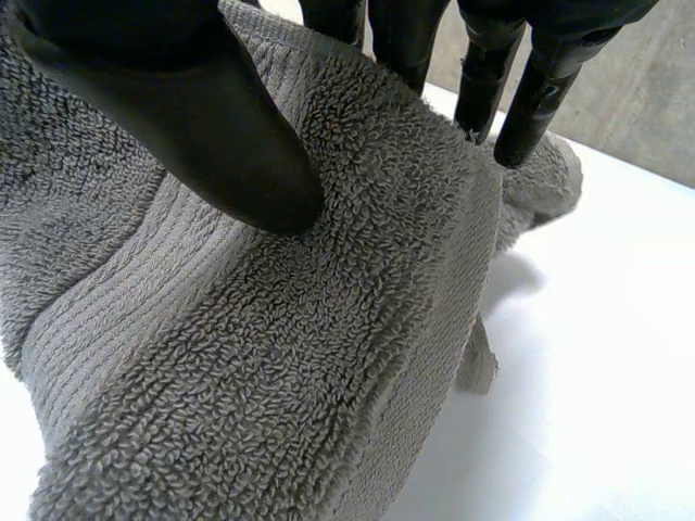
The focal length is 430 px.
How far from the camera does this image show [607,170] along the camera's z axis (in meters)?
0.536

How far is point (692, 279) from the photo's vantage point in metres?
0.356

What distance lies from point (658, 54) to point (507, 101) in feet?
0.674

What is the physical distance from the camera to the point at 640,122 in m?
0.568

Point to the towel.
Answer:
(273, 358)

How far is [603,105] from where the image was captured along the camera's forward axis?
59.5cm

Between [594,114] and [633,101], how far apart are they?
4.9 cm

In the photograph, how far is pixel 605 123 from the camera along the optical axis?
1.965 ft

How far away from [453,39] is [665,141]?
1.230ft

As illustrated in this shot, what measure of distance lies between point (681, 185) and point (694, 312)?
295mm

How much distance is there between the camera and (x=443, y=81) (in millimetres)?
776

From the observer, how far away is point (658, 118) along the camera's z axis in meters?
0.551

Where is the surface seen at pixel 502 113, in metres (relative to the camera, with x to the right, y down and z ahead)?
(0.260, -0.236, 0.699)

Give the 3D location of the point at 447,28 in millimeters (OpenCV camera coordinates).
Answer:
(183, -401, 745)

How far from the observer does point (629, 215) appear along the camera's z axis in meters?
0.439
